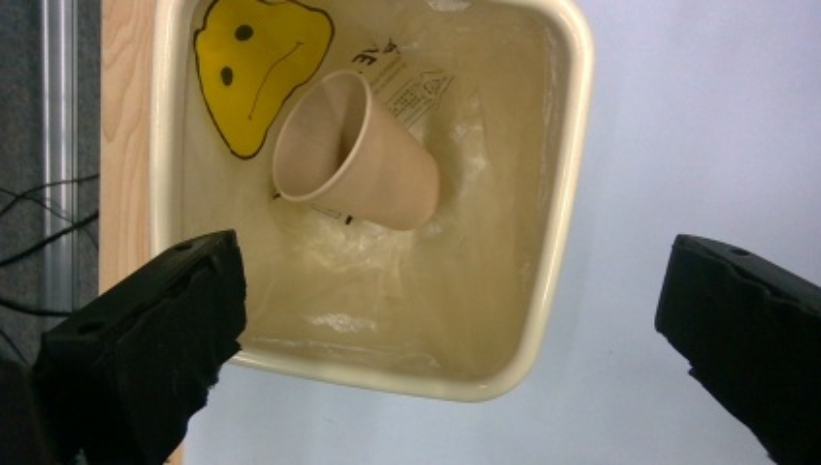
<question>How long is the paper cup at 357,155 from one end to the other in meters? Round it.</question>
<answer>0.10 metres</answer>
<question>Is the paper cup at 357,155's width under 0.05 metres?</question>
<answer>nope</answer>
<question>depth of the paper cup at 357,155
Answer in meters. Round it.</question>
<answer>0.20 metres</answer>
